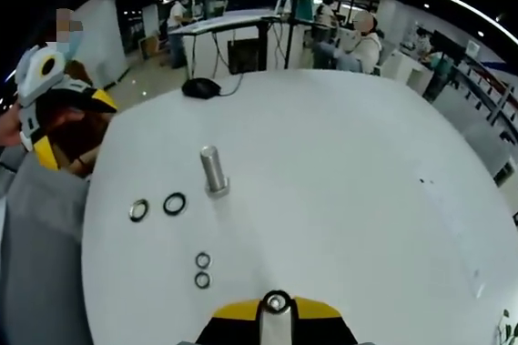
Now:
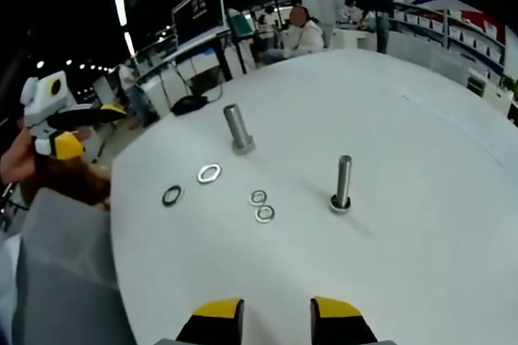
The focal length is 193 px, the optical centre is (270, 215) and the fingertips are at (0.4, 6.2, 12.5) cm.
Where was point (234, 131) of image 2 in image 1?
[209, 175]
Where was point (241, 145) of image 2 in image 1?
[214, 188]
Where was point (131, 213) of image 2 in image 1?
[103, 206]
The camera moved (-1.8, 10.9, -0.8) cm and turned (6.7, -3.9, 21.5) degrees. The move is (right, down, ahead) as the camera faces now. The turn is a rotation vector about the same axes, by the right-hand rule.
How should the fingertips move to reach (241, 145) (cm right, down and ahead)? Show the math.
Same point in image 1: (214, 188)
Lens distortion: small
With the camera's turn undone = (214, 188) rotated by (-6.7, 3.9, -21.5) degrees = (226, 230)
Disparity in y = 230 − 145 = 85 px
Pixels from centre = 230 − 215 = 15 px
Depth = (focal length × move down − pixels from centre × move ahead) ÷ disparity = (193 × 10.9 − 15 × (-0.8)) ÷ 85 = (2103.7 − (-12)) ÷ 85 = 2115.7 ÷ 85 = 24.9 cm
Right of the camera ≈ -3.9 cm
Down from the camera ≈ -9.5 cm
From the fingertips = (right, down, depth) − fingertips = (-3.9, -9.5, 24.9) − (0.4, 6.2, 12.5) = (-4.3, -15.7, 12.4) cm
Between the fingers? no
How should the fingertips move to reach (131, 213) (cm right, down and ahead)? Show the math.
Same point in image 1: (103, 206)
Lens distortion: too large to triangulate
Estimated depth ≈ 24.1 cm
Right of the camera ≈ -21.3 cm
Down from the camera ≈ -0.3 cm
From the fingertips = (right, down, depth) − fingertips = (-21.3, -0.3, 24.1) − (0.4, 6.2, 12.5) = (-21.7, -6.5, 11.6) cm
Between the fingers? no
